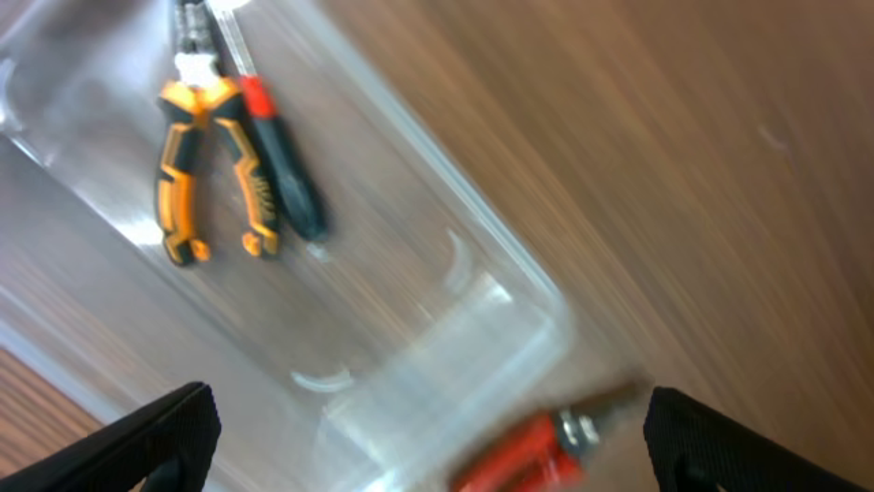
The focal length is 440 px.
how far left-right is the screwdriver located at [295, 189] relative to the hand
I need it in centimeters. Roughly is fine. 8 centimeters to the left
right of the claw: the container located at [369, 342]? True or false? false
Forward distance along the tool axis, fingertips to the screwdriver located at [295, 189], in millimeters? ~170 millimeters
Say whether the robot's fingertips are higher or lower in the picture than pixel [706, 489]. higher
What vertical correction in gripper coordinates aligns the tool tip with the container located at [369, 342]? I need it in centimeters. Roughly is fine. 11 centimeters down
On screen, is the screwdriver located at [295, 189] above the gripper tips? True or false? true
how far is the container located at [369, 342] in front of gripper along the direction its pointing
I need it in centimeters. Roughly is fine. ~17 centimeters
